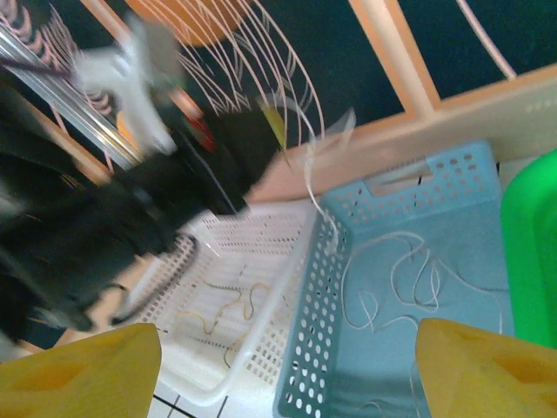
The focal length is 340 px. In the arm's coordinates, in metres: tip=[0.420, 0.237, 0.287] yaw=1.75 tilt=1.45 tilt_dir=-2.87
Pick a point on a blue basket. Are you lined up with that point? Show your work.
Blue basket: at (313, 322)
Where the gripper would land, going straight down: below the image
Offset right in the image: about -0.107 m
Offset up in the image: about 0.183 m
Image right, in the arm's axes = (cos(yaw), sin(yaw)) = (cos(1.75), sin(1.75)) = (-0.178, 0.984)
Image up, in the arm's axes = (-sin(yaw), cos(yaw)) = (-0.984, -0.178)
Move = offset right * image right + offset up * image up = -0.107 * (-0.178, 0.984) + 0.183 * (-0.984, -0.178) = (-0.161, -0.138) m
Goal = tip + move = (0.420, 0.237) + (-0.161, -0.138) = (0.259, 0.099) m
Length of the move = sqrt((-0.161)^2 + (-0.138)^2) = 0.212 m
Lined up (within 0.02 m)? 0.212 >= 0.02, so no
